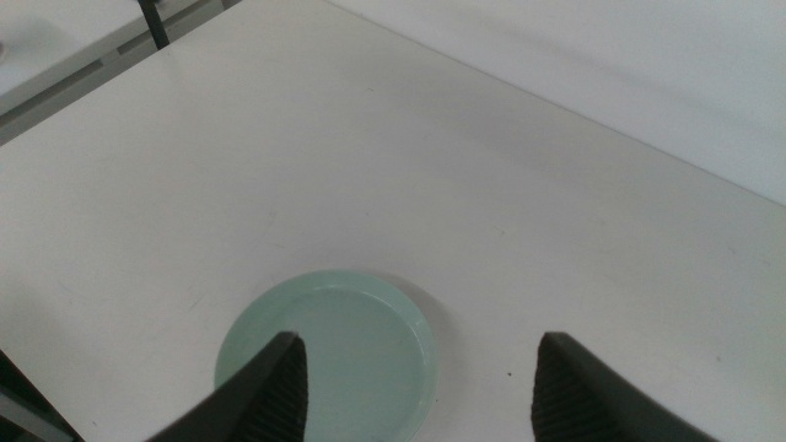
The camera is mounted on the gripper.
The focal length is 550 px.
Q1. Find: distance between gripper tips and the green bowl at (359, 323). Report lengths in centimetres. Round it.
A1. 40 centimetres.

